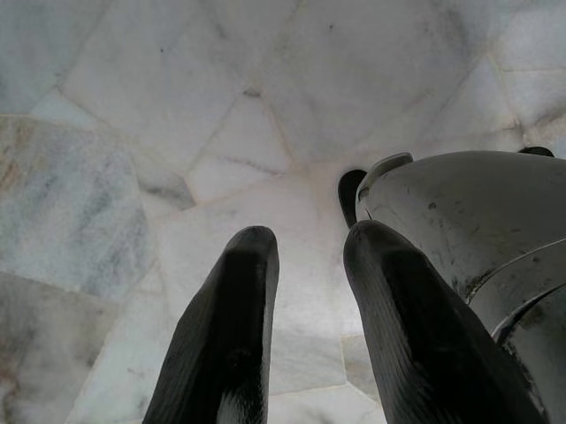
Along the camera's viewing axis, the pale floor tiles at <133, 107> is 679 mm out.
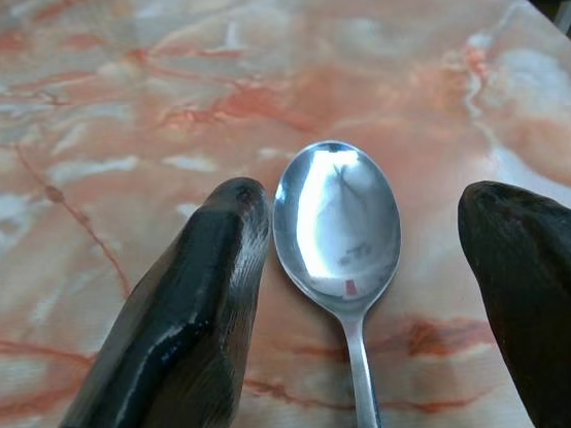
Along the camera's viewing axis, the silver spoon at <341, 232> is 133 mm out.
